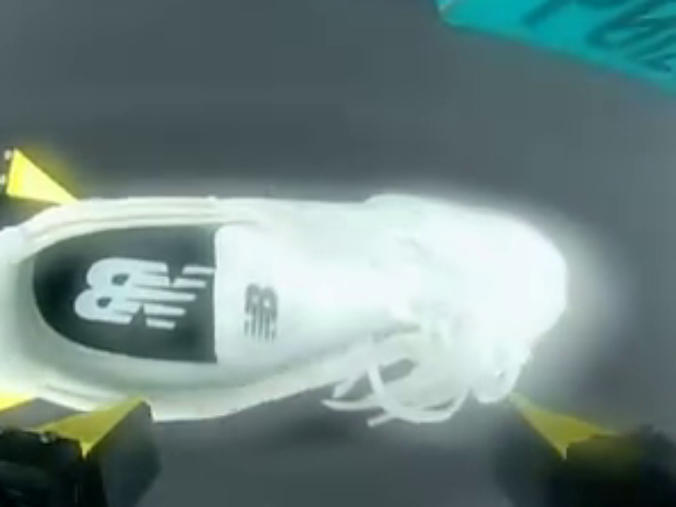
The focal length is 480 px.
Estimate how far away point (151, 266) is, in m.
0.191
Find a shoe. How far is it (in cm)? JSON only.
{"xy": [197, 307], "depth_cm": 19.9}
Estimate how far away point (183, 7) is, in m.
0.244
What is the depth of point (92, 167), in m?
0.224
